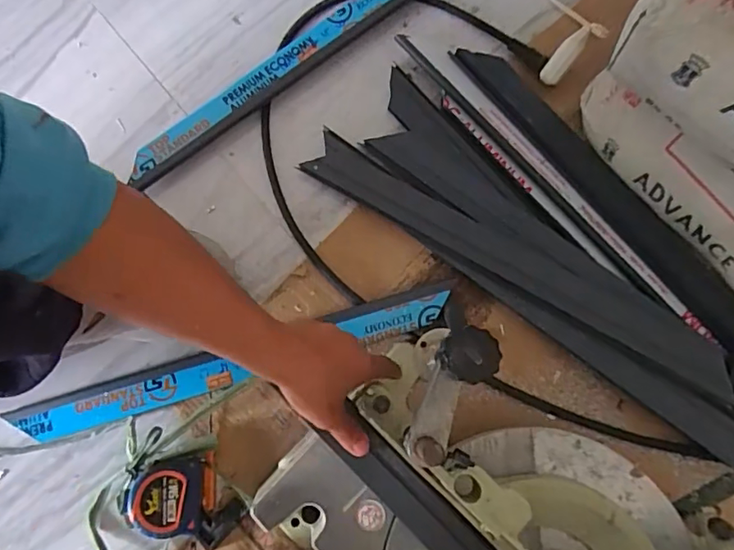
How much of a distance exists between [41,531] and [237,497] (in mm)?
208

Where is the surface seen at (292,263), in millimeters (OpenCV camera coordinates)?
(-84, -13, 599)

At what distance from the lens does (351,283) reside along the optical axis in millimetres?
601

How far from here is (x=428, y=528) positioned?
48.8 centimetres

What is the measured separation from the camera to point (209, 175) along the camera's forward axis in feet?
2.032

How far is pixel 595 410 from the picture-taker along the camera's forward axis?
1.955ft

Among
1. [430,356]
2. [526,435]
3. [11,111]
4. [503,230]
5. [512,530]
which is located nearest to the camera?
[11,111]

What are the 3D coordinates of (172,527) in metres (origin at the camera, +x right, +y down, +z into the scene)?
(-0.184, 0.238, 0.510)

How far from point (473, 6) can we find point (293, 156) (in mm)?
295

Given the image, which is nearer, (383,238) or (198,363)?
(198,363)

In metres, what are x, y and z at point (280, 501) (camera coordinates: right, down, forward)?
(-0.080, 0.203, 0.493)

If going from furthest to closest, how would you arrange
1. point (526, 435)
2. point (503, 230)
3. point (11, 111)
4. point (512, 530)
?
point (503, 230), point (526, 435), point (512, 530), point (11, 111)

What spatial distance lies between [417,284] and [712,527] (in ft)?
1.103

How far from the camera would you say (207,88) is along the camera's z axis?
2.069 feet

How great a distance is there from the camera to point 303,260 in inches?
23.64

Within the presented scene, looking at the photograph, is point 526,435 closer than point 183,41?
Yes

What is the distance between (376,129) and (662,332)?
1.187 feet

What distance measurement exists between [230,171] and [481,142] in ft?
0.947

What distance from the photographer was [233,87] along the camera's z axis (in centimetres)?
61.6

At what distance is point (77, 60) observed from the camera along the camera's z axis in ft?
2.086

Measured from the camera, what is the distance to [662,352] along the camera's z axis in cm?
55.8

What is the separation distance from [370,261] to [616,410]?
0.300 m
